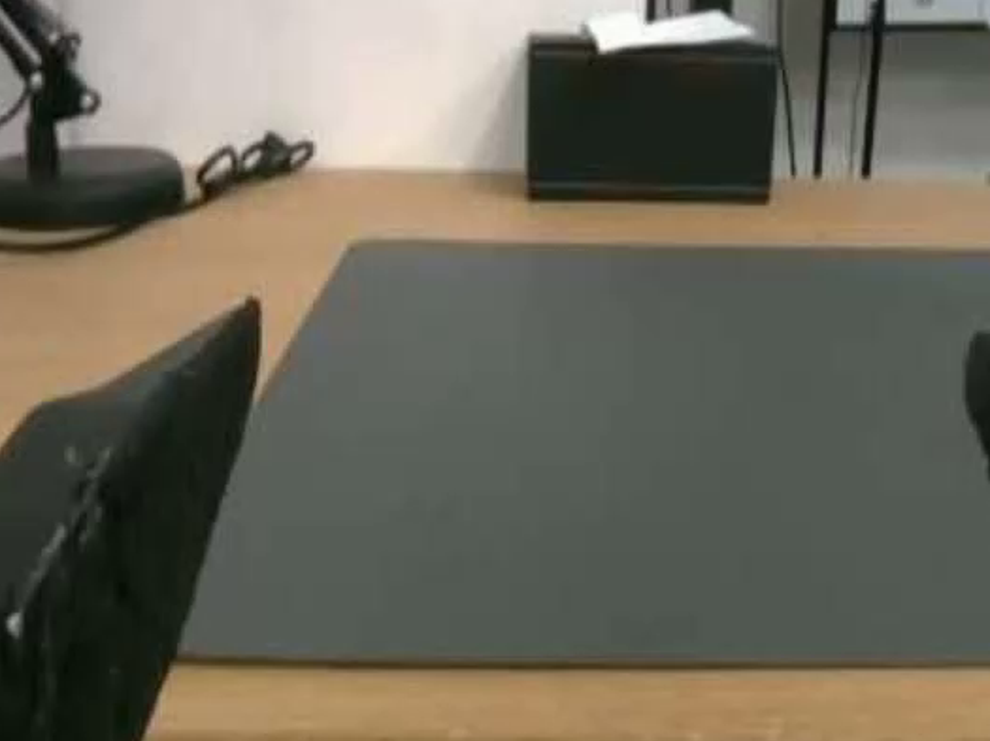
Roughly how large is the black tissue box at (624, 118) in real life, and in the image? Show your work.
Physical size ≈ 19.9 cm
Endpoints: (528, 117), (774, 120)
Size in pixels = √((774 - 528)² + (120 - 117)²) = 246 px
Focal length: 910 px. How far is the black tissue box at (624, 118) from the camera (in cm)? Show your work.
Depth = focal length × physical size / size in pixels = 910 × 19.9 / 246 = 73.6 cm
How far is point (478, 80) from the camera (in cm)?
85.9
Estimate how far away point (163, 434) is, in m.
0.103
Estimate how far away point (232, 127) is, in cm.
85.9
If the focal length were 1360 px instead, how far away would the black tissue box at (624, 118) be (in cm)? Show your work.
Depth = focal length × physical size / size in pixels = 1360 × 19.9 / 246 = 110.0 cm
